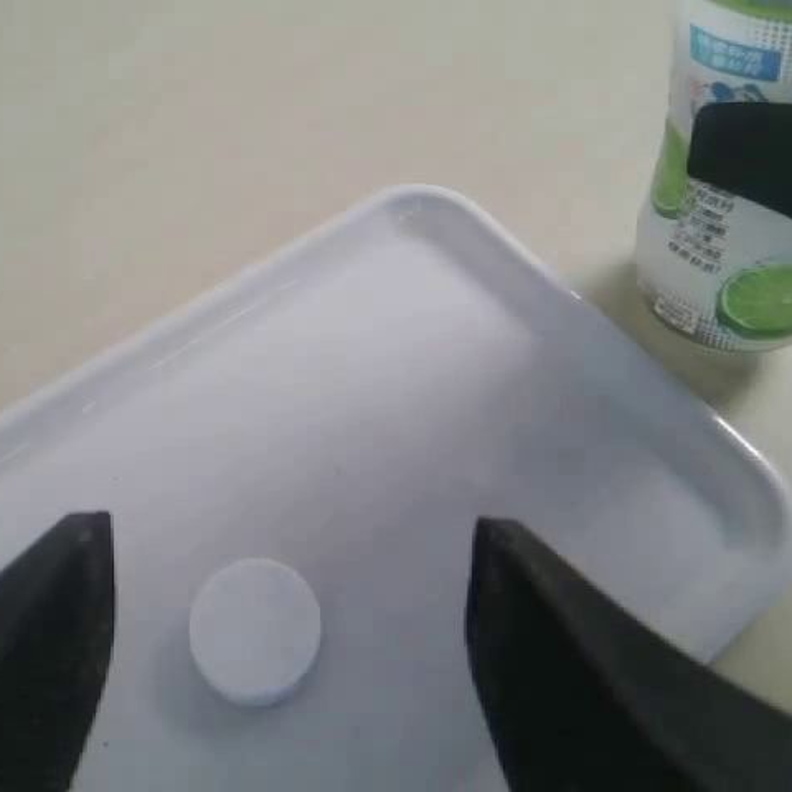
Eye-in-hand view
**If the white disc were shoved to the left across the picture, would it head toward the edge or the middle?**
the edge

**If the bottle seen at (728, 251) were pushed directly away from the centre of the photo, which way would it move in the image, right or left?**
right

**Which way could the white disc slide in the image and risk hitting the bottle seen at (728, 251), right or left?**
right

